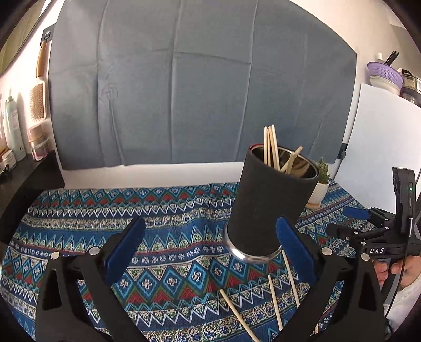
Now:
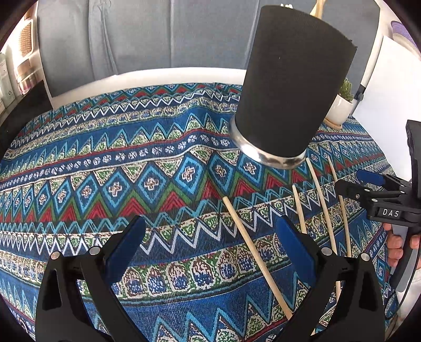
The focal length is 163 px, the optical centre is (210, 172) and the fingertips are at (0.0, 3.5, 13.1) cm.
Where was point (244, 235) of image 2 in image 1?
[234, 310]
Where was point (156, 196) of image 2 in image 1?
[176, 290]
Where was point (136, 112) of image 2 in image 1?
[150, 218]
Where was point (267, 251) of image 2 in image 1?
[249, 318]
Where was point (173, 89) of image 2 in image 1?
[177, 194]
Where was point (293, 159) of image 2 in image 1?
[270, 255]
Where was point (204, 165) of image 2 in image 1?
[206, 270]
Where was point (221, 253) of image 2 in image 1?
[220, 321]
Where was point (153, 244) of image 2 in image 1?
[178, 317]
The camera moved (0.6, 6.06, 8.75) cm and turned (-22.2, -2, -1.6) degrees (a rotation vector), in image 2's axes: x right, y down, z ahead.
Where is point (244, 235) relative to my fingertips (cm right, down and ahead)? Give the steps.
Same point in image 1: (234, 310)
Lens distortion: too large to triangulate
Depth by eye ≈ 12.4 cm
Right of the camera ≈ 2.8 cm
Down from the camera ≈ 5.2 cm
Offset = (right, down, depth) − fingertips = (2.8, 5.2, 12.4) − (0.0, 3.5, 13.1) = (2.8, 1.7, -0.7) cm
Between the fingers? maybe
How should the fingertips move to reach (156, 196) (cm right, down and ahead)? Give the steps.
Same point in image 1: (176, 290)
Lens distortion: too large to triangulate
Depth by eye ≈ 13.8 cm
Right of the camera ≈ -4.8 cm
Down from the camera ≈ 2.2 cm
Offset = (right, down, depth) − fingertips = (-4.8, 2.2, 13.8) − (0.0, 3.5, 13.1) = (-4.8, -1.3, 0.7) cm
Between the fingers? maybe
